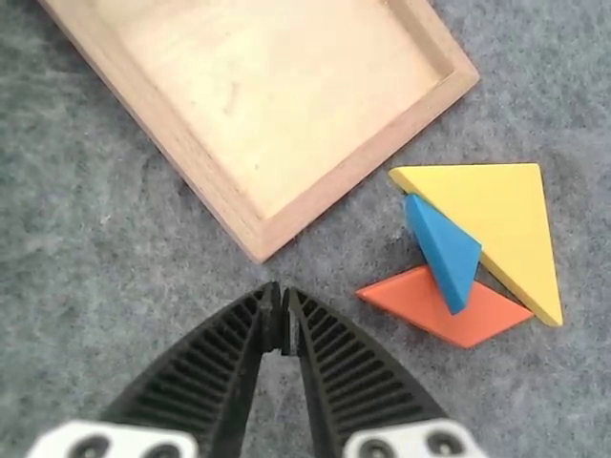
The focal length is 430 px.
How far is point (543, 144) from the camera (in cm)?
19.7
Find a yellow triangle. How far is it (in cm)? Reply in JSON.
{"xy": [500, 224], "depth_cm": 17.4}
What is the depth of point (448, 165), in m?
0.181
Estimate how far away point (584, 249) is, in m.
0.196
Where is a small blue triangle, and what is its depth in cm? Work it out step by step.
Pixel: (445, 253)
Edge pixels: (424, 257), (469, 235)
Size in the image = sqrt((469 - 424)^2 + (257 - 235)^2) = 50 px
Real size: about 1.9 cm
Distance = focal length * real size / size in the image = 430 * 1.9 / 50 = 16.3 cm
